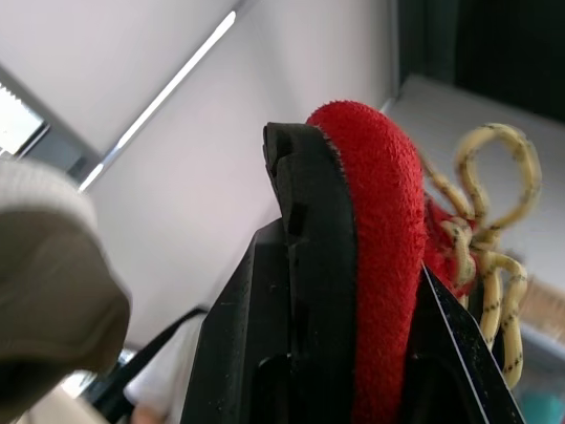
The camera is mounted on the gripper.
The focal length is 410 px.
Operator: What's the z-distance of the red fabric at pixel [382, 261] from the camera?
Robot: 0.060 m
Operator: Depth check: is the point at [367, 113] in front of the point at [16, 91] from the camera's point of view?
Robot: yes
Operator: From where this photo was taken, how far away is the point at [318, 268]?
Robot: 0.061 m
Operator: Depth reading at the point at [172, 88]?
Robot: 1.189 m
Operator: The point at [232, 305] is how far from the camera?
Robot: 0.068 m
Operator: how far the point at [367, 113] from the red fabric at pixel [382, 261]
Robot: 0.028 m
